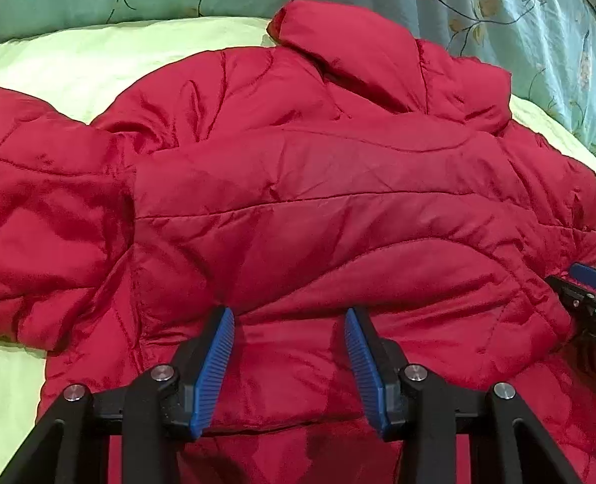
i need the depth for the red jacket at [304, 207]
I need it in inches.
approx. 4.5 inches
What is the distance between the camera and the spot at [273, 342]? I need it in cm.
approx. 11.9 centimeters
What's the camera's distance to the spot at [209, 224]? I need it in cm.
approx. 11.0 centimeters
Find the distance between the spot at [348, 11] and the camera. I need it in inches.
approx. 8.4 inches
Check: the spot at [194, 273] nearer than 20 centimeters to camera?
yep
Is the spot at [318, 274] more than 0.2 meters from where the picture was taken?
nope
